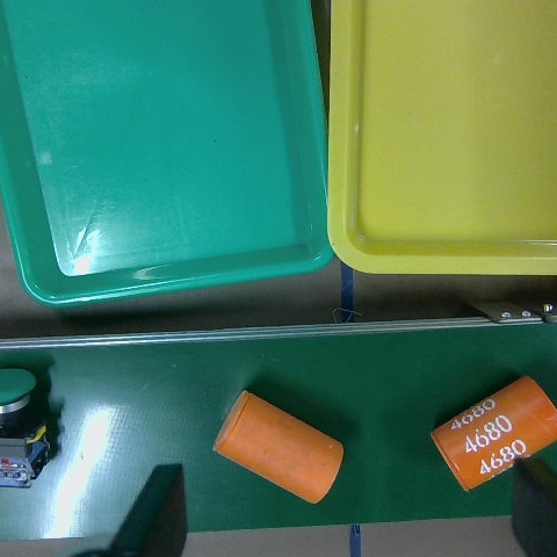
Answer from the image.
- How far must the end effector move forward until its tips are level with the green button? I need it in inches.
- 8.4 inches from the fingertips.
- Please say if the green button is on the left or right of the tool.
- Left, as far as I can tell.
